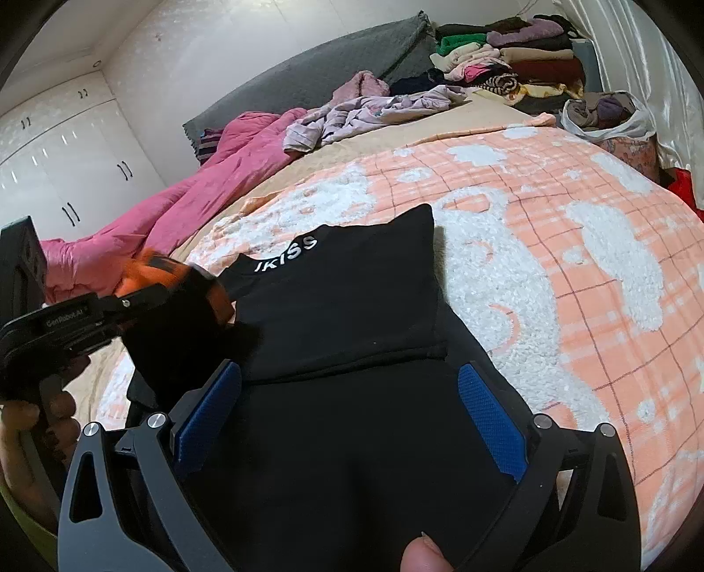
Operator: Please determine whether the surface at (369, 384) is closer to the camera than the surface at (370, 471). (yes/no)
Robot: no
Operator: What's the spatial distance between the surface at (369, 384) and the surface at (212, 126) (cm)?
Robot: 238.2 cm
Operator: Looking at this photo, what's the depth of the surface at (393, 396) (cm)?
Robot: 16.6 cm
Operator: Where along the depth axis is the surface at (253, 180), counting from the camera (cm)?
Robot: 87.5 cm
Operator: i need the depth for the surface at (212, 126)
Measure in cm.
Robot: 172.0 cm
